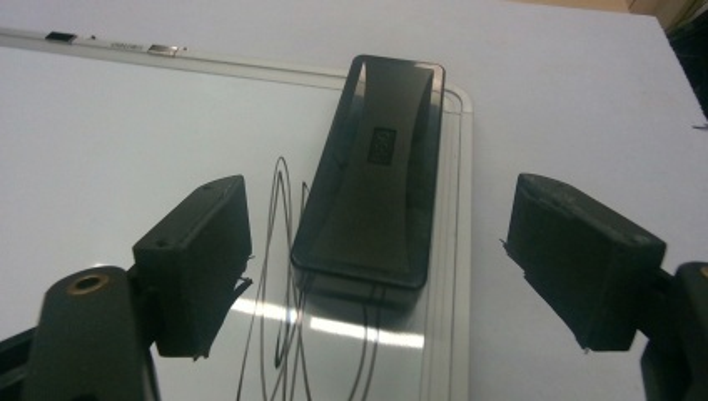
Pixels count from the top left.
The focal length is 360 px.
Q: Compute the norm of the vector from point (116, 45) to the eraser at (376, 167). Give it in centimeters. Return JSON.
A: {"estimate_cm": 20.9}
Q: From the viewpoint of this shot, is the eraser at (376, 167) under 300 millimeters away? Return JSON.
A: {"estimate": true}
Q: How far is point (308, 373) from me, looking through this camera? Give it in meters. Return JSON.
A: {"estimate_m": 0.139}
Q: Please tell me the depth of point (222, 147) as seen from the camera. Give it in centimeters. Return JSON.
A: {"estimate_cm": 19.8}
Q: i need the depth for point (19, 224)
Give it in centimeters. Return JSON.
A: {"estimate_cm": 17.2}
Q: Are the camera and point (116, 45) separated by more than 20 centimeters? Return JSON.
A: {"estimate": true}
